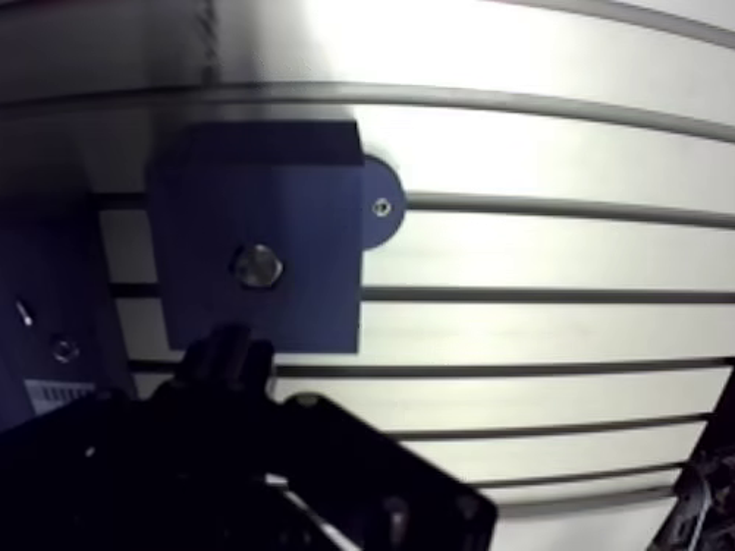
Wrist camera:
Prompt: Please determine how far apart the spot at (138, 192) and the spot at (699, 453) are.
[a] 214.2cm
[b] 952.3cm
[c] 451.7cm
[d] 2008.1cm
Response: a

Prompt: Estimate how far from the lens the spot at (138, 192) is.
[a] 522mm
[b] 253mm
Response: b

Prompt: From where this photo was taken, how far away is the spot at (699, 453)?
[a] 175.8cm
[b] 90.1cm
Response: a

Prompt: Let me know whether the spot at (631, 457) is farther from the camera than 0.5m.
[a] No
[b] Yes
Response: a

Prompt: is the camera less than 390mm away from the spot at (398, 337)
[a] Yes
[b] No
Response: a

